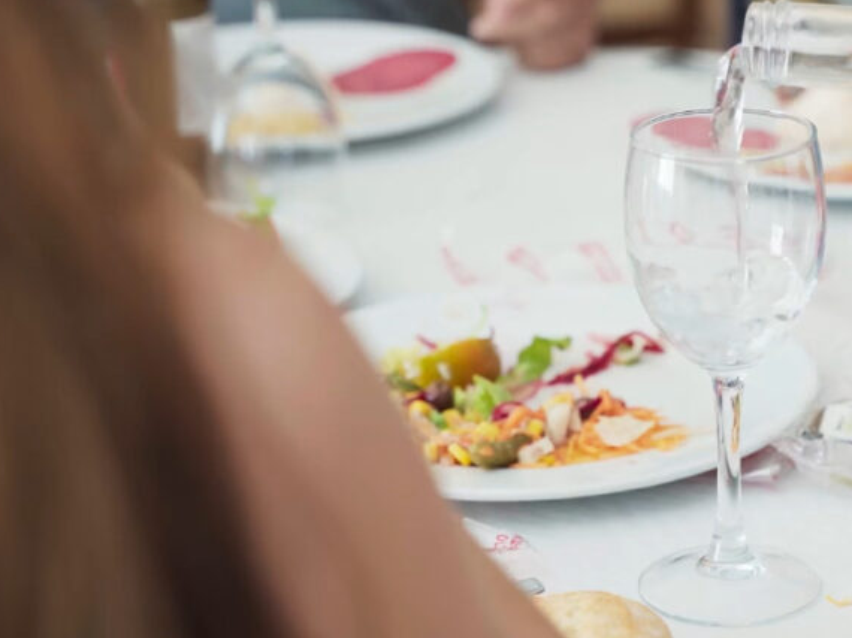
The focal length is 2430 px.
- Tell me which of the wine glass near (727, 317) and the plate with salad near (559, 392) sits nearer to the lens.
- the wine glass
- Okay, and how long is the wine glass near (727, 317)?
- 19.8 centimetres
- what depth is the white dinner plate near (633, 383) at
- 112.1 centimetres
- How far is it from the plate with salad near (559, 392) over to the white dinner plate near (633, 383)?
- 3.6 centimetres
